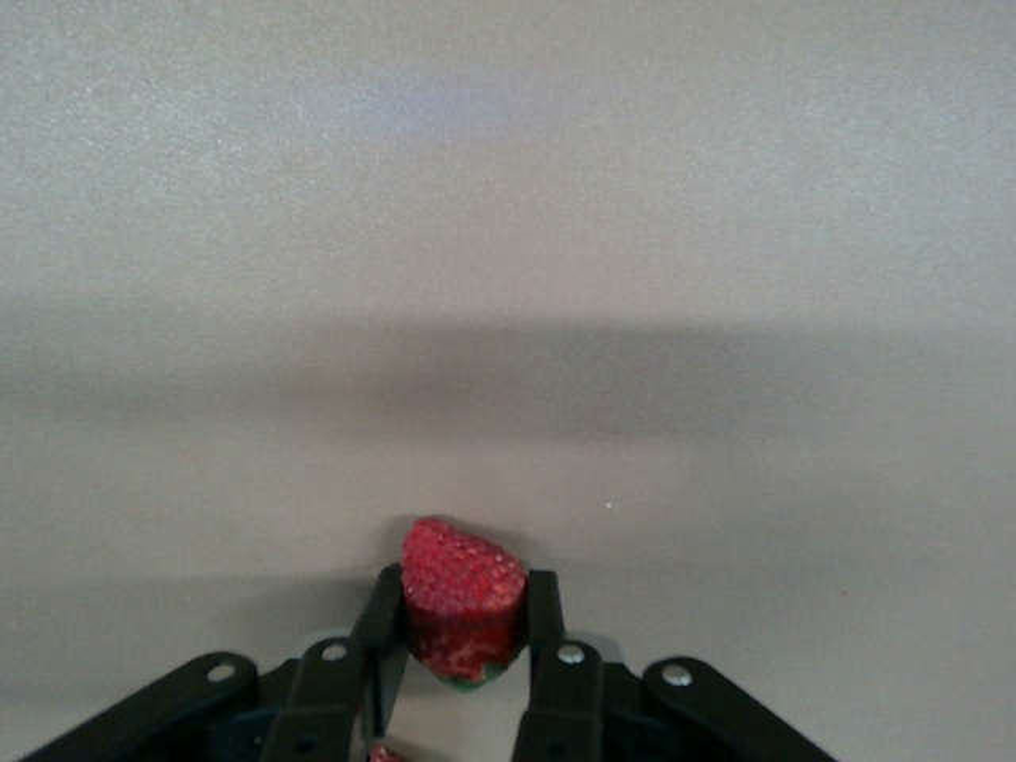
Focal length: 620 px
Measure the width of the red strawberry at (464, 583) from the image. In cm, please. Looks like 2.7 cm.
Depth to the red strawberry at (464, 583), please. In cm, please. The red strawberry at (464, 583) sits about 13.9 cm away.
